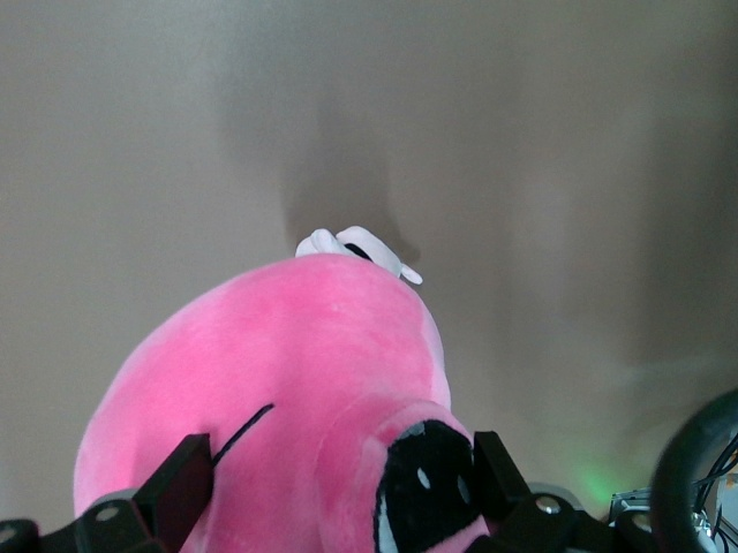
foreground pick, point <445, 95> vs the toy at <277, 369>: toy at <277, 369>
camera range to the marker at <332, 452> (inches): not in view
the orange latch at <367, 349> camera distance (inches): can't see any orange latch
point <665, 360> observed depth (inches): 26
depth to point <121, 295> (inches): 20
